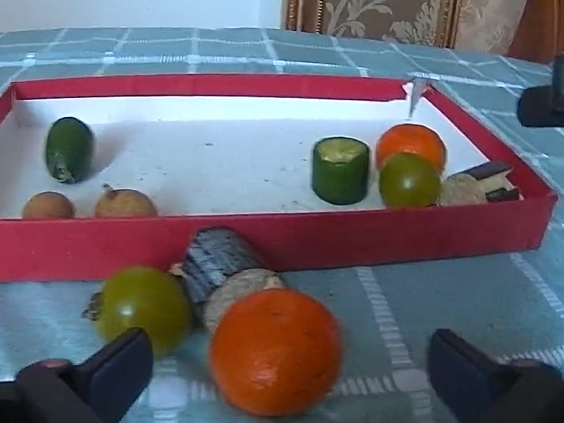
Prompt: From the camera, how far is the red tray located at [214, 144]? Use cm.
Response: 34 cm

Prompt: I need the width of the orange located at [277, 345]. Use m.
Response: 0.04 m

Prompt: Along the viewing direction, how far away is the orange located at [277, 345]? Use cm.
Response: 15 cm

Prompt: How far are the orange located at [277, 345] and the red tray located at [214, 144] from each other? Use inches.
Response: 8 in

